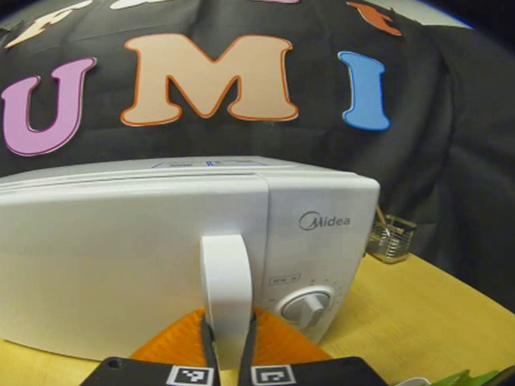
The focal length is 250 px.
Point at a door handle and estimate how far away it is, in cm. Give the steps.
Position in the image: (226, 285)
Edges: (205, 303), (252, 298)
Span in the image = sqrt((252 - 205)^2 + (303 - 298)^2) = 47 px
Physical span: about 2.2 cm
Depth = focal length * physical span / span in the image = 250 * 2.2 / 47 = 11.7 cm
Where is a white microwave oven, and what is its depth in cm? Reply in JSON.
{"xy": [138, 262], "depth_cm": 12.9}
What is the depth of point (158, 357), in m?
0.08
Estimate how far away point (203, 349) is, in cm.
9.1
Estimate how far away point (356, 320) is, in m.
0.28
